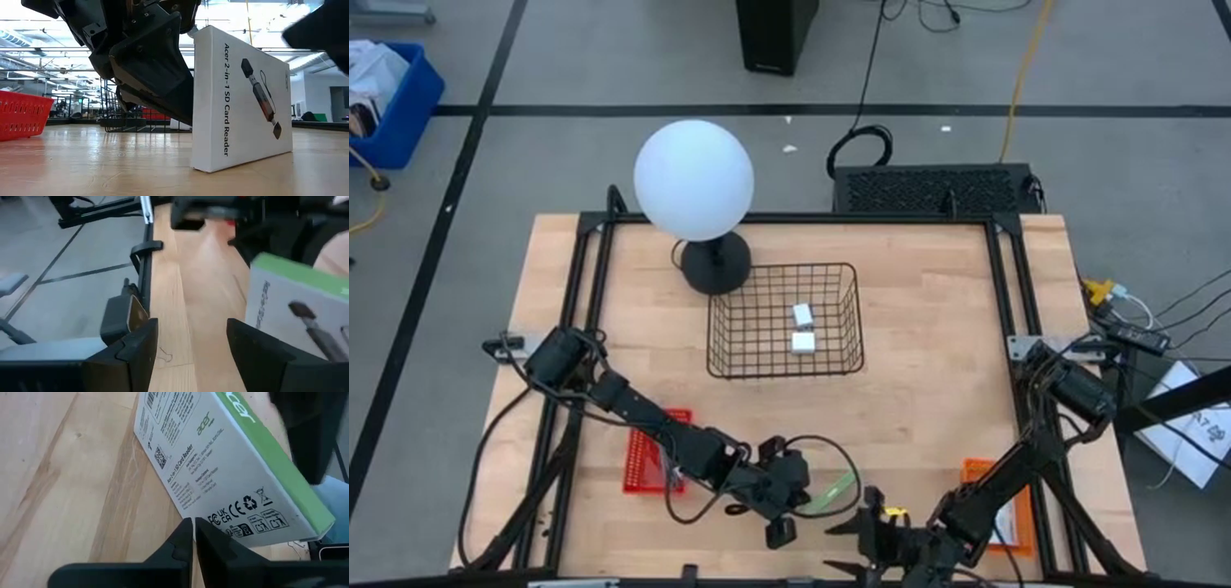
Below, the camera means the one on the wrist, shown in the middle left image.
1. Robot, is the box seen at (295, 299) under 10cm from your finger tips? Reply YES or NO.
YES
